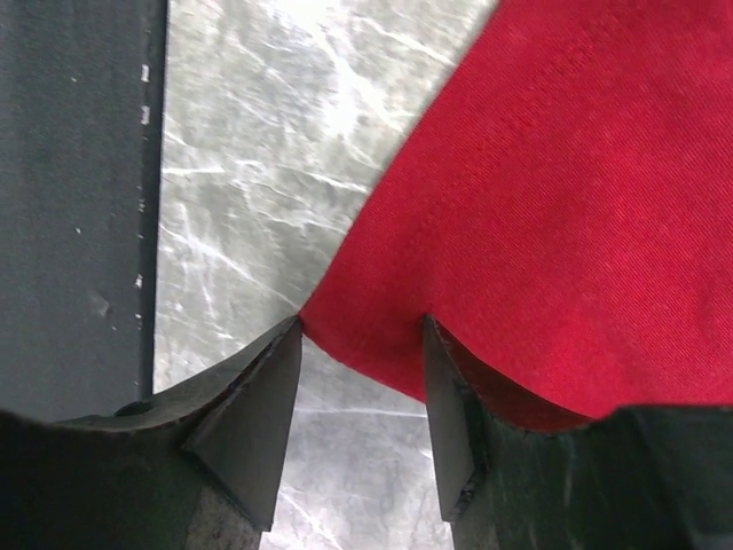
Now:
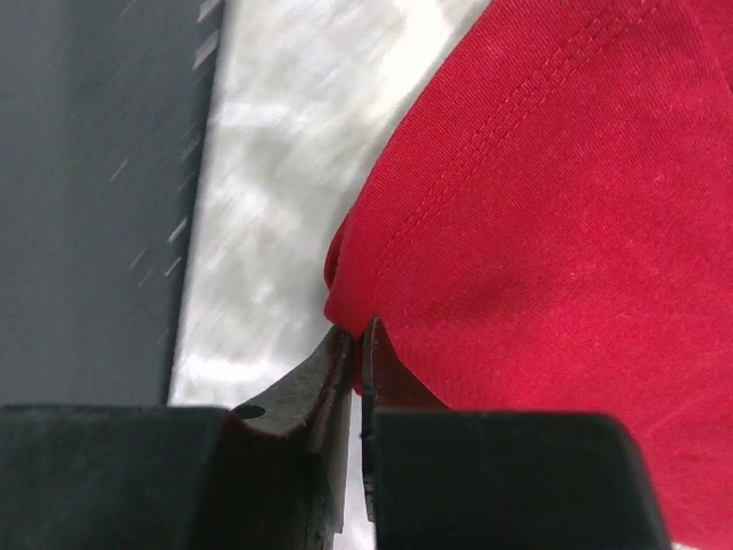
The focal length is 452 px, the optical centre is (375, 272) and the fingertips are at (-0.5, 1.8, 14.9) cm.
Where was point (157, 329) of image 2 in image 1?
[131, 374]
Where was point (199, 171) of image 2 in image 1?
[157, 228]
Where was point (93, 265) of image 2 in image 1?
[65, 314]
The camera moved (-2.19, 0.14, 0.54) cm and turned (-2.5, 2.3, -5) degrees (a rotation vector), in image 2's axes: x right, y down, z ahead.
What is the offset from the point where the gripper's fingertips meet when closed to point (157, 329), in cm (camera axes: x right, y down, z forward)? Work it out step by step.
Match in image 1: (131, 374)
Lens distortion: small
Without the rotation = (131, 374) rotated by (2.5, -2.3, 5) degrees = (102, 333)
Shift in x = 102 − 157 = -55 px
Pixels from centre = 102 − 375 = -273 px
Depth = (focal length × move right − pixels from centre × move ahead) ÷ shift = (452 × (-2.19) − (-273) × 0.54) ÷ (-55) = (-989.88 − (-147.42)) ÷ (-55) = -842.46 ÷ (-55) = 15.3 cm
Right of the camera = (x − centre x) × depth ÷ focal length = (157 − 375) × 15.3 ÷ 452 = -7.4 cm
Down from the camera = (y − centre y) × depth ÷ focal length = (329 − 272) × 15.3 ÷ 452 = 1.9 cm
From the fingertips = (right, down, depth) − fingertips = (-7.4, 1.9, 15.3) − (-0.5, 1.8, 14.9) = (-6.9, 0.1, 0.4) cm
Between the fingers? no
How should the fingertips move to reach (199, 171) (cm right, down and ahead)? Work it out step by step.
Match in image 1: (157, 228)
Lens distortion: small
Without the rotation = (157, 228) rotated by (2.5, -2.3, 5) degrees = (138, 187)
Shift in x = 138 − 199 = -61 px
Pixels from centre = 138 − 375 = -237 px
Depth = (focal length × move right − pixels from centre × move ahead) ÷ shift = (452 × (-2.19) − (-237) × 0.54) ÷ (-61) = (-989.88 − (-127.98)) ÷ (-61) = -861.9 ÷ (-61) = 14.1 cm
Right of the camera = (x − centre x) × depth ÷ focal length = (199 − 375) × 14.1 ÷ 452 = -5.5 cm
Down from the camera = (y − centre y) × depth ÷ focal length = (171 − 272) × 14.1 ÷ 452 = -3.2 cm
From the fingertips = (right, down, depth) − fingertips = (-5.5, -3.2, 14.1) − (-0.5, 1.8, 14.9) = (-5.0, -5.0, -0.8) cm
Between the fingers? no
